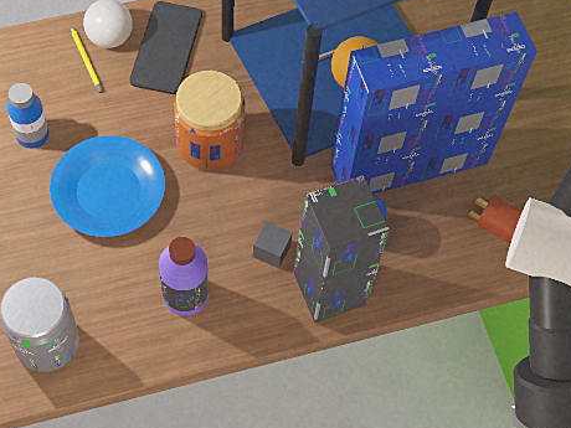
Q: How far is the charger seen at 498,217 to the box seen at 430,102?
A: 0.21 metres
Q: How far is the point at 250,283 to the ball seen at 107,22?
A: 0.41 metres
Q: How far is the point at 216,406 to the point at 83,143?
A: 0.98 metres
Q: How far is the point at 448,357 to the point at 310,142?
A: 1.01 metres
Q: How far is the point at 327,423 to the point at 21,230?
A: 1.05 metres
Q: The charger seen at 498,217: more than 0.6 metres from the lens or not?
A: yes
